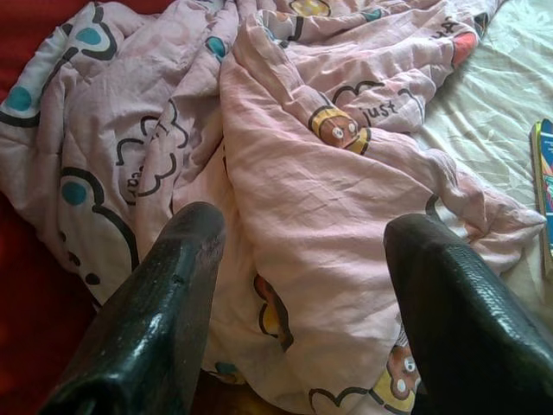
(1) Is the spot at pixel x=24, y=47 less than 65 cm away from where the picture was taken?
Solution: Yes
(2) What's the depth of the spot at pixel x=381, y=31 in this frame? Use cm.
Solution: The depth is 49.7 cm.
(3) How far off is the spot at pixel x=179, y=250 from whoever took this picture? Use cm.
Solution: It's 7.0 cm away.
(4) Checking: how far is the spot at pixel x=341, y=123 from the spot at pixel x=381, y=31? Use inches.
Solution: I'd say 9.3 in.
